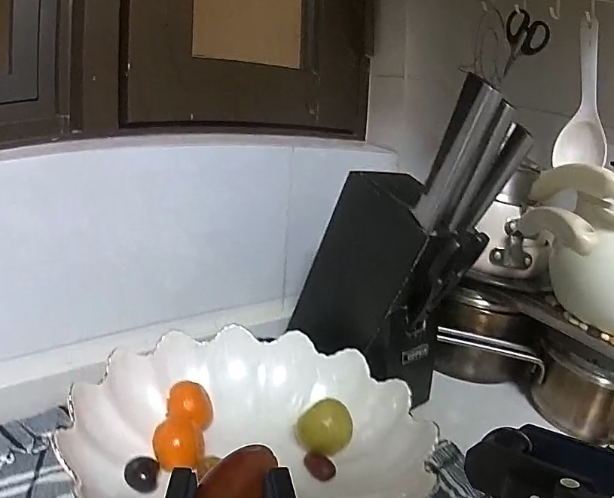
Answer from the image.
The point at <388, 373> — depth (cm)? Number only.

42.5

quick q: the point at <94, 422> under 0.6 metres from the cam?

Yes

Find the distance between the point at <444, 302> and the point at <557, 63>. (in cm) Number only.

34.4

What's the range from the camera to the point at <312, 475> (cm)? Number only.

33.9

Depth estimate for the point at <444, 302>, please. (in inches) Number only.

20.8

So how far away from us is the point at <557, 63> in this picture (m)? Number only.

0.489

